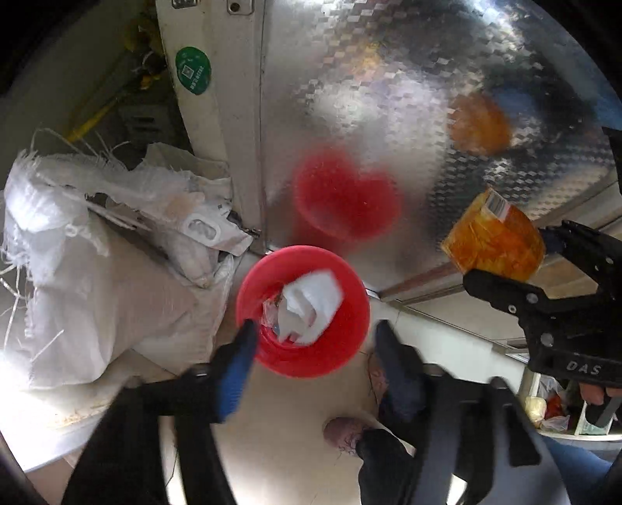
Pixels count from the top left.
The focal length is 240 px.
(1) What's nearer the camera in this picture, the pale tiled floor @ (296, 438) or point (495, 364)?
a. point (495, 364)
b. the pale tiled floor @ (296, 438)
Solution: b.
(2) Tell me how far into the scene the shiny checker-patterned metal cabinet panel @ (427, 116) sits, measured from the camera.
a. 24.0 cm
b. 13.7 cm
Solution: b.
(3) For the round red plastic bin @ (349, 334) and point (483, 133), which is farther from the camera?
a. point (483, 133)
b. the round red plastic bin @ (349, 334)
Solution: b.
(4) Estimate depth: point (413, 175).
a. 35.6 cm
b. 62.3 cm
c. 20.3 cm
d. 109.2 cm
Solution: c.
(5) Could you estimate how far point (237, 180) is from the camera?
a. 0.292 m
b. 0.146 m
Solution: a.
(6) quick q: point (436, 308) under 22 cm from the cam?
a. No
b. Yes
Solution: a.
